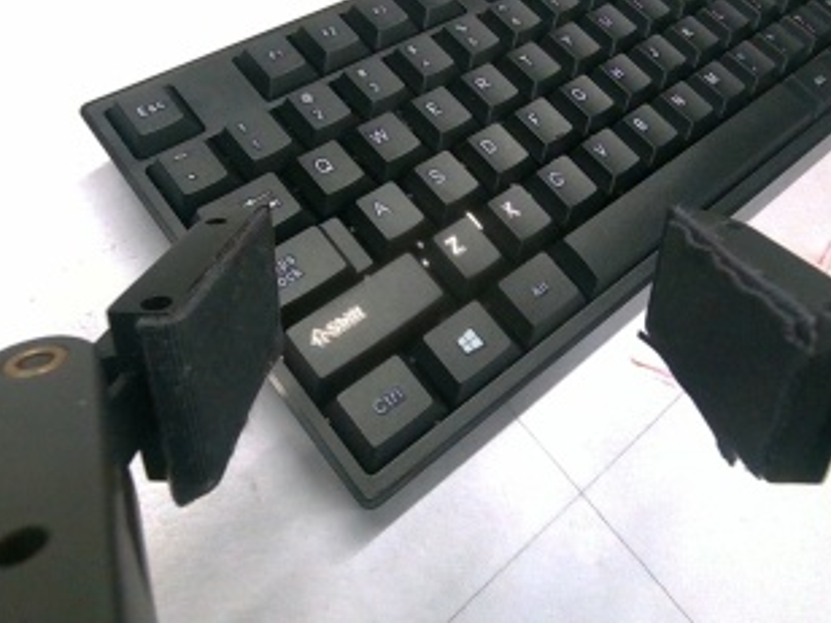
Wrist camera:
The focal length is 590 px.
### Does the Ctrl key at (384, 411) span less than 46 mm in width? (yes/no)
yes

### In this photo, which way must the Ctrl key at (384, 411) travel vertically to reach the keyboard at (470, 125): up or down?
up

